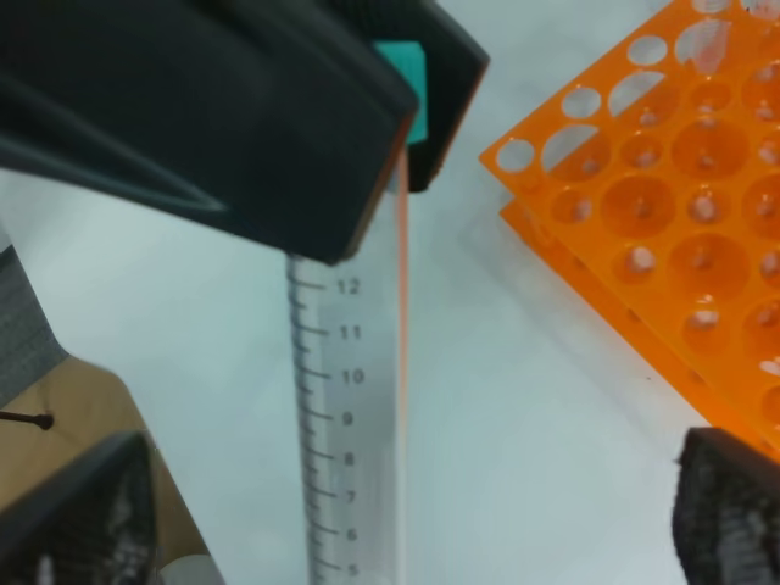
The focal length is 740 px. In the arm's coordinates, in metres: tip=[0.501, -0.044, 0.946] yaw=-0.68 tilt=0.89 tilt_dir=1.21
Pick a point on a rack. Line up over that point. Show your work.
Rack: at (658, 160)
Where the gripper would land: (571, 573)
Gap right in the picture ~ 0.058 m
Gap up in the picture ~ 0.150 m
Picture right, in the arm's axes = (cos(yaw), sin(yaw)) = (cos(-0.68), sin(-0.68)) = (0.778, -0.629)
Picture up, in the arm's axes = (-sin(yaw), cos(yaw)) = (0.629, 0.778)
Move = gap right * picture right + gap up * picture up = 0.058 * (0.778, -0.629) + 0.150 * (0.629, 0.778) = (0.139, 0.080) m
Goal = tip + move = (0.501, -0.044) + (0.139, 0.080) = (0.640, 0.036) m
Distance to move = sqrt(0.139**2 + 0.080**2) = 0.160 m
Lined up before moving (within 0.02 m)? 0.160 >= 0.02, so no
